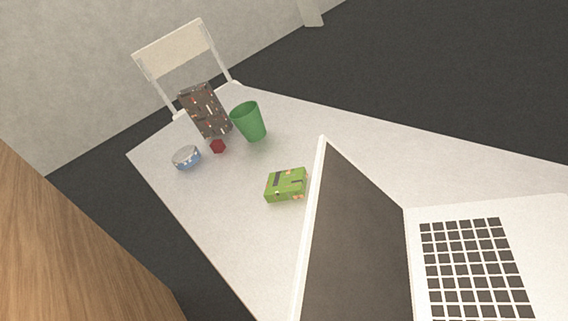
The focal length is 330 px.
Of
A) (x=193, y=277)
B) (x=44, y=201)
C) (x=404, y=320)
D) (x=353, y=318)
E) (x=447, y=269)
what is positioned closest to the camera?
(x=353, y=318)

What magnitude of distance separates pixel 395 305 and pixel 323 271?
0.129m

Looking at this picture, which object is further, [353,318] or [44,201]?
[44,201]

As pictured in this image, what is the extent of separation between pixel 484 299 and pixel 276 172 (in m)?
0.457

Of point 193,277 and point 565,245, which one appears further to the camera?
point 193,277

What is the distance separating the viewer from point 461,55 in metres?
2.110

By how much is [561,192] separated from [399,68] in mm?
1950

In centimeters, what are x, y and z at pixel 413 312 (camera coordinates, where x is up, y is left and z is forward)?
(-19.8, -16.8, 43.1)

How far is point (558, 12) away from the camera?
2.057 m

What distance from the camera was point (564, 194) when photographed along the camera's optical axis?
47.8cm

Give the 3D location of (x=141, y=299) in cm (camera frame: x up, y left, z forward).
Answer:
(-44.5, 45.4, 105.7)

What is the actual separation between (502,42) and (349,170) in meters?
2.125

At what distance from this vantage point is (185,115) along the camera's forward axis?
1.313 meters

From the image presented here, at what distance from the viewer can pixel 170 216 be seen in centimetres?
200.5

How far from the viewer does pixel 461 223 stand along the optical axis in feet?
1.655

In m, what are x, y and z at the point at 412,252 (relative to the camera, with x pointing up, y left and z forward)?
(-0.139, -0.194, 0.501)

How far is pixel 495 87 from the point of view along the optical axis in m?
1.756

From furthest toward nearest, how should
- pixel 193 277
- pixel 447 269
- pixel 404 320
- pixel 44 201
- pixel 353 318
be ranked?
pixel 193 277 → pixel 44 201 → pixel 447 269 → pixel 404 320 → pixel 353 318

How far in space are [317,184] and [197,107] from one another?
687 millimetres

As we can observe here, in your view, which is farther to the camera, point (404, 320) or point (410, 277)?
point (410, 277)

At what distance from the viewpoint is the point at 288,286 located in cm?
55.3

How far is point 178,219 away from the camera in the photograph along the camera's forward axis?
0.810 metres

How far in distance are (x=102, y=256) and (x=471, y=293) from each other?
3.363ft
